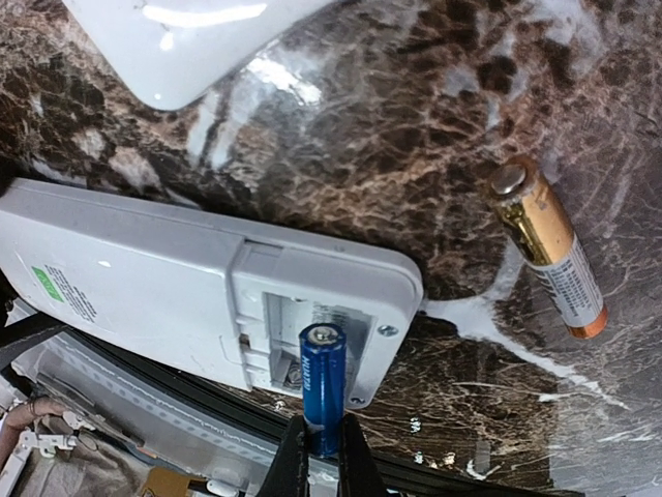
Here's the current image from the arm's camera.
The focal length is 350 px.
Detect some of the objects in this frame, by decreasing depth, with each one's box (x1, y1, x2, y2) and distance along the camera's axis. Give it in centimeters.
gold and white battery: [488, 155, 607, 339]; 4.5 cm
white plastic cover: [63, 0, 333, 111]; 4.0 cm

